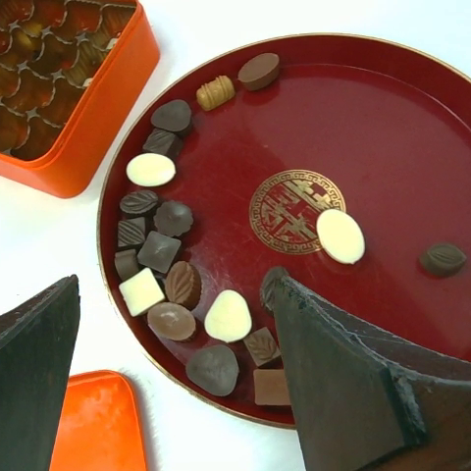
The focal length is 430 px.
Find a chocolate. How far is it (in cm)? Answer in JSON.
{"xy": [211, 368], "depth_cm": 27.5}
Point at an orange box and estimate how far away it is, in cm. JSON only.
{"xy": [6, 105], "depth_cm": 38.6}
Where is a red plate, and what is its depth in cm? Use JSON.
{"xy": [373, 132], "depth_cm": 32.8}
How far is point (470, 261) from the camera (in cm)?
27.6
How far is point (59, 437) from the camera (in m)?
0.299
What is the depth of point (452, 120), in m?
0.315
